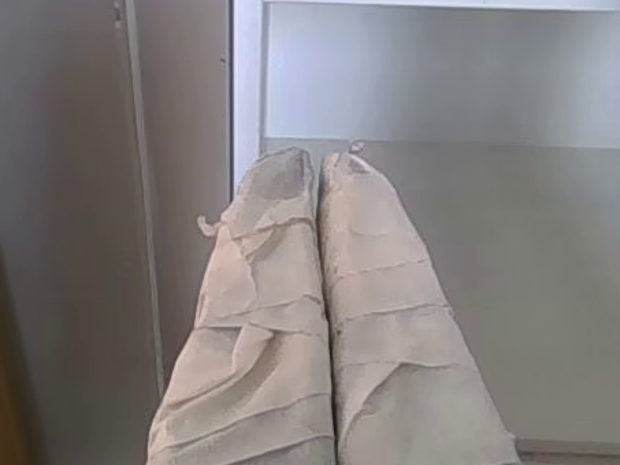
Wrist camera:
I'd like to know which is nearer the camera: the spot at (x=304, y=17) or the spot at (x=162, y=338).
spot at (x=162, y=338)
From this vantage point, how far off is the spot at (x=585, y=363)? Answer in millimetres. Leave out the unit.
890
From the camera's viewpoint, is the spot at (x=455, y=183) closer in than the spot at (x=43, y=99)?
no
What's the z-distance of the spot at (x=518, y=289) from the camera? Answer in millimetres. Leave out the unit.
953
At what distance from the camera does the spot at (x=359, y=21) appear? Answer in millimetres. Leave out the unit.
997
